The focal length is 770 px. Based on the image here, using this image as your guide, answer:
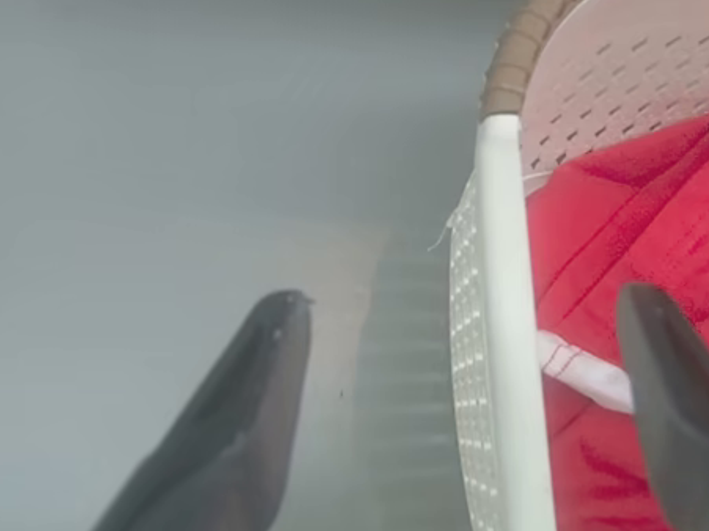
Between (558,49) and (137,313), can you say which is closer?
(558,49)

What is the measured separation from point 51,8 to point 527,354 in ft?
0.971

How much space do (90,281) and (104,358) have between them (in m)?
0.032

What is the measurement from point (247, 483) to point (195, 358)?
0.254m

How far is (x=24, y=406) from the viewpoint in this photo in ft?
1.060

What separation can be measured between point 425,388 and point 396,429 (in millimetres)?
21

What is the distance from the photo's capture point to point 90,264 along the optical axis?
0.337m

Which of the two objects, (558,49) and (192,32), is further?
(192,32)

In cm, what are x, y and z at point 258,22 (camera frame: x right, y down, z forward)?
(-4.1, -11.0, 36.4)

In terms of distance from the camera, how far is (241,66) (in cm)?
35.9

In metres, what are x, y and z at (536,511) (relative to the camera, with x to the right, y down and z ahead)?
(0.035, 0.047, 0.143)

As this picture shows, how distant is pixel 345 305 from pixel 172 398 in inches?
3.09

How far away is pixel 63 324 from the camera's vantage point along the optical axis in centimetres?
33.1

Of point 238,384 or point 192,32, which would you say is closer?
point 238,384

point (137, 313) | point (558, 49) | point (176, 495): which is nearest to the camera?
point (176, 495)

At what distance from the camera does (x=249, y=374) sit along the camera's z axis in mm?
93

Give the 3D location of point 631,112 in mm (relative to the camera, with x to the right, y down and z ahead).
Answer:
(103, -56, 274)

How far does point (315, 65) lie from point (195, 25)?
0.181 ft

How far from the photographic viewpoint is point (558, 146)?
280 mm

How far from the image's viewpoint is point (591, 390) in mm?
251

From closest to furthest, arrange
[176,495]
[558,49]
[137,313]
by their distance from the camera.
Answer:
[176,495]
[558,49]
[137,313]

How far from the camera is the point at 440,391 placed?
0.335 meters

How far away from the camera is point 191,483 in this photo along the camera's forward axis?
7.7 centimetres
